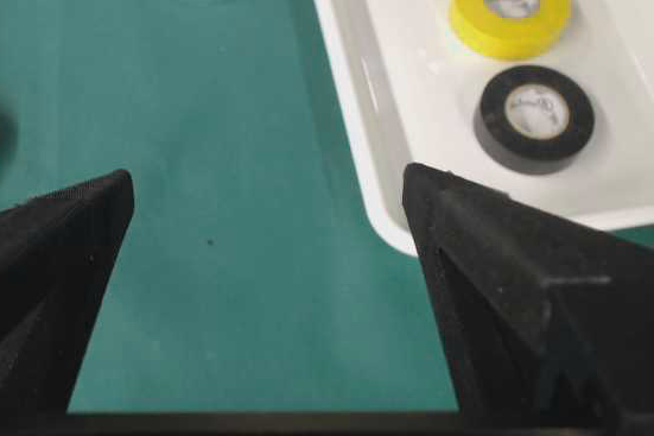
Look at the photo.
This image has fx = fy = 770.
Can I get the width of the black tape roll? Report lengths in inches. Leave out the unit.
2.5
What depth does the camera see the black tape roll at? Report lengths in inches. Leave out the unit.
17.9
